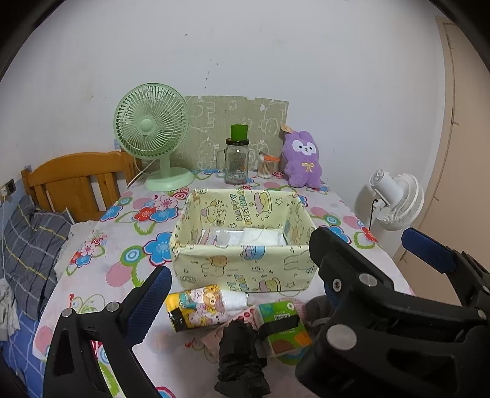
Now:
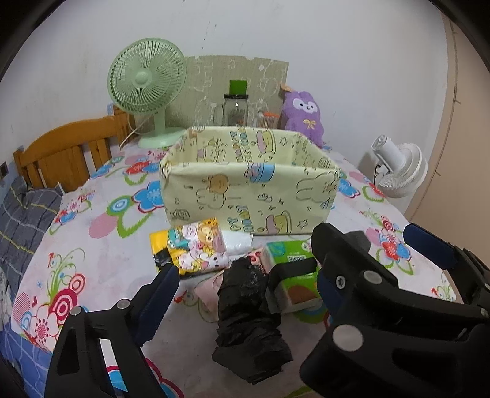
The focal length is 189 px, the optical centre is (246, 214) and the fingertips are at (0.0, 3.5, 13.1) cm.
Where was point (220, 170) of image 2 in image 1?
[220, 252]
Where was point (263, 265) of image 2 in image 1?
[254, 321]
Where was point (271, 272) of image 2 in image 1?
[260, 329]
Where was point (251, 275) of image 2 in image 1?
[244, 333]
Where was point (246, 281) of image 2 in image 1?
[240, 338]
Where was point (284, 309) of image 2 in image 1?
[269, 355]
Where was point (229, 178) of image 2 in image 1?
[228, 258]
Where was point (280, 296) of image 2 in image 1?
[266, 346]
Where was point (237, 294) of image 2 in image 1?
[233, 346]
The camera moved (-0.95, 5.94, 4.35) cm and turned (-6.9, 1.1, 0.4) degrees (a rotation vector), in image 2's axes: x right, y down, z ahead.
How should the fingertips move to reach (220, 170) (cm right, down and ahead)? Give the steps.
In image 1: (220, 252)
Lens distortion: small
With the camera's turn undone = (220, 252) rotated by (6.9, -1.1, -0.4) degrees = (217, 229)
Parallax in y = 229 - 170 = 59 px
Pixels from centre = 229 - 214 = 15 px
Depth = (focal length × move down - pixels from centre × move ahead) / parallax = (189 × 5.94 - 15 × 4.35) / 59 = (1122.66 - 65.25) / 59 = 1057.41 / 59 = 17.9 cm
Right of the camera ≈ -2.6 cm
Down from the camera ≈ -4.2 cm
From the fingertips = (right, down, depth) - fingertips = (-2.6, -4.2, 17.9) - (0.0, 3.5, 13.1) = (-2.6, -7.7, 4.8) cm
Is that point where the fingertips would close? no
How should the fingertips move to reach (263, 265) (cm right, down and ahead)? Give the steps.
In image 1: (254, 321)
Lens distortion: too large to triangulate
Depth ≈ 19.2 cm
Right of the camera ≈ 1.7 cm
Down from the camera ≈ 5.4 cm
From the fingertips = (right, down, depth) - fingertips = (1.7, 5.4, 19.2) - (0.0, 3.5, 13.1) = (1.7, 1.9, 6.1) cm
Is that point where the fingertips would close? no
